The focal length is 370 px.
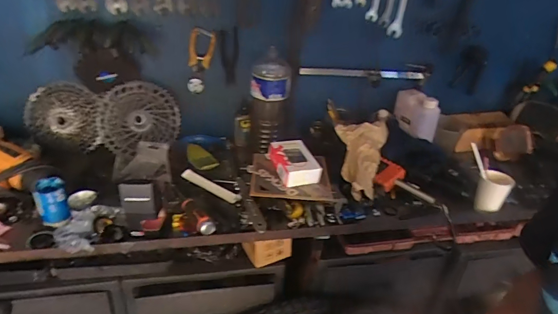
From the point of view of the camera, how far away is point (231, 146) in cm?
103.7

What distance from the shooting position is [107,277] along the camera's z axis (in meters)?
0.762

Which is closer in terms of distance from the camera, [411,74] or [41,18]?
[41,18]

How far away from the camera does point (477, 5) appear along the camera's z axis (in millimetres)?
918

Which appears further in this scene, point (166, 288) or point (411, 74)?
point (411, 74)

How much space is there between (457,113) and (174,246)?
0.958m

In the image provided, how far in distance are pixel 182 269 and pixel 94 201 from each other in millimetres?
239

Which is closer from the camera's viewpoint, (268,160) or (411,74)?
(268,160)

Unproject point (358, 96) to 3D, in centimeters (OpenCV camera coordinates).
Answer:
(23.2, -17.5, 106.3)

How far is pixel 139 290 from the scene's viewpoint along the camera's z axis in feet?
2.573

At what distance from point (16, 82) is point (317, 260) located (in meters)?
0.833

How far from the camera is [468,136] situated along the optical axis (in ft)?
3.713

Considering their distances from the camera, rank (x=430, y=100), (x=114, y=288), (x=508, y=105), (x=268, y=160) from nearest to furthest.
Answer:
(x=114, y=288) → (x=268, y=160) → (x=430, y=100) → (x=508, y=105)

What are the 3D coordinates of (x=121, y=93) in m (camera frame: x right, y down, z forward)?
(-0.387, -0.155, 0.887)

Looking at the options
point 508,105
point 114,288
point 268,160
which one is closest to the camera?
point 114,288

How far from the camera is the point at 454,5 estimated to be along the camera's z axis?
1.030 metres

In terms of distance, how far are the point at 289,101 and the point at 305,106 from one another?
71 mm

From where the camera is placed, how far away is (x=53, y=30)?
75.2cm

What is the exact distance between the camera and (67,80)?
33.97 inches

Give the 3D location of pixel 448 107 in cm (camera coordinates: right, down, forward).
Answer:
(53.8, -15.6, 116.6)

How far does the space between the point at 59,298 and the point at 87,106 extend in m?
0.442

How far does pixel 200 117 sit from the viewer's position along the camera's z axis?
3.644 ft

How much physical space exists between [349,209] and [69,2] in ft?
2.507
